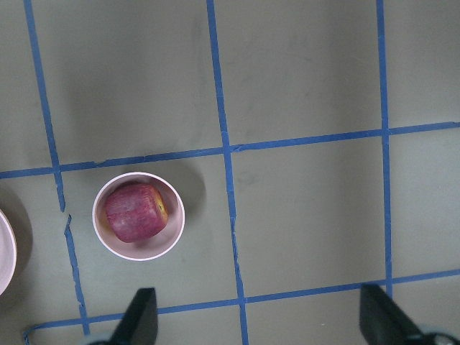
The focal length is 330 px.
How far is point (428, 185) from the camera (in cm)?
50.6
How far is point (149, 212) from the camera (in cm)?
43.2
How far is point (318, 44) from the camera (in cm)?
46.5
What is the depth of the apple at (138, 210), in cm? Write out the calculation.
True size ≈ 7.3 cm
Opposite edges: (108, 222), (163, 201)
Size in the image = √((163 − 108)² + (222 − 201)²) = 59 px
Distance = focal length × true size ÷ size in the image = 330 × 7.3 ÷ 59 = 40.8 cm
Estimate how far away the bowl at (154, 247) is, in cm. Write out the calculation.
True size ≈ 11.8 cm
Opposite edges: (138, 172), (138, 260)
Size in the image = 260 − 172 = 88 px
Distance = focal length × true size ÷ size in the image = 330 × 11.8 ÷ 88 = 44.3 cm
